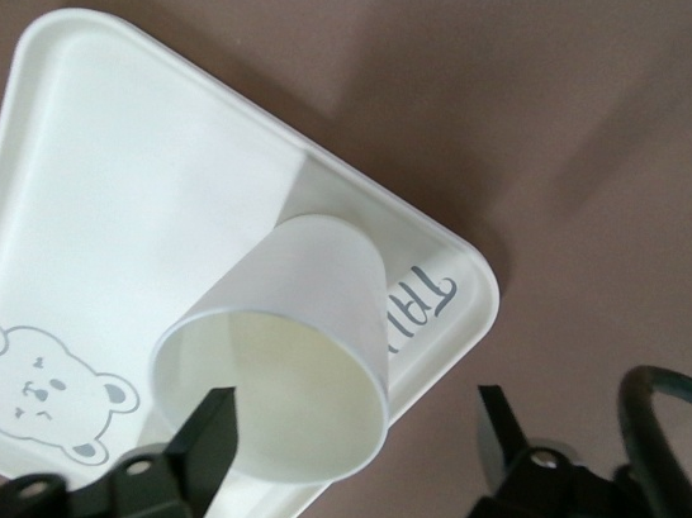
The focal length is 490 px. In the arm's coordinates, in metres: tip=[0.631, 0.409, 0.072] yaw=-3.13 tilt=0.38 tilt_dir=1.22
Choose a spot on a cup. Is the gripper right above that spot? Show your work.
Cup: pixel (290, 353)
Going straight down, the gripper lands at: (359, 386)
Offset right in the picture ~ -0.032 m
Offset up in the picture ~ -0.009 m, after correcting for the viewing angle (in raw pixels, the point is above the landing spot)
Picture right, in the arm's axes = (cos(yaw), sin(yaw)) = (cos(-3.13), sin(-3.13)) = (-1.000, -0.012)
Picture up, in the arm's axes = (-sin(yaw), cos(yaw)) = (0.012, -1.000)
Move = offset right * picture right + offset up * picture up = -0.032 * (-1.000, -0.012) + (-0.009) * (0.012, -1.000) = (0.032, 0.009) m
Goal = tip + move = (0.631, 0.409) + (0.032, 0.009) = (0.663, 0.418) m
Length of the move = sqrt(0.032**2 + 0.009**2) = 0.033 m
Lined up (within 0.02 m)? 0.033 >= 0.02, so no
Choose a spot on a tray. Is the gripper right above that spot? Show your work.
Tray: pixel (95, 169)
Going straight down, the gripper lands at: (359, 386)
Offset right in the picture ~ -0.128 m
Offset up in the picture ~ 0.052 m
Picture right, in the arm's axes = (cos(yaw), sin(yaw)) = (cos(-3.13), sin(-3.13)) = (-1.000, -0.012)
Picture up, in the arm's axes = (-sin(yaw), cos(yaw)) = (0.012, -1.000)
Move = offset right * picture right + offset up * picture up = -0.128 * (-1.000, -0.012) + 0.052 * (0.012, -1.000) = (0.129, -0.050) m
Goal = tip + move = (0.631, 0.409) + (0.129, -0.050) = (0.760, 0.359) m
Length of the move = sqrt(0.129**2 + (-0.050)**2) = 0.138 m
Lined up (within 0.02 m)? 0.138 >= 0.02, so no
